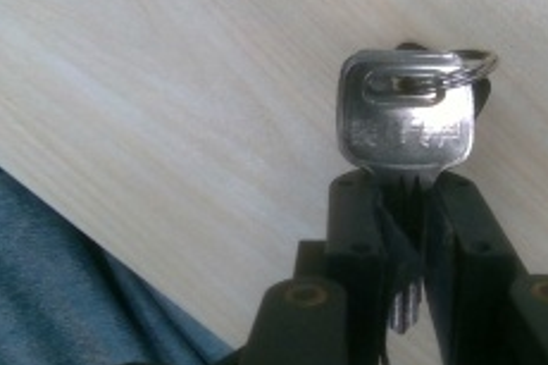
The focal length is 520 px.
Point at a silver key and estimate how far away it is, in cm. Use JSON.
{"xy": [403, 113], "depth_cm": 7.5}
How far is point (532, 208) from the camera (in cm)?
13.4
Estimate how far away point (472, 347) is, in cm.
7.5
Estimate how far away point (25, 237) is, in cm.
22.5
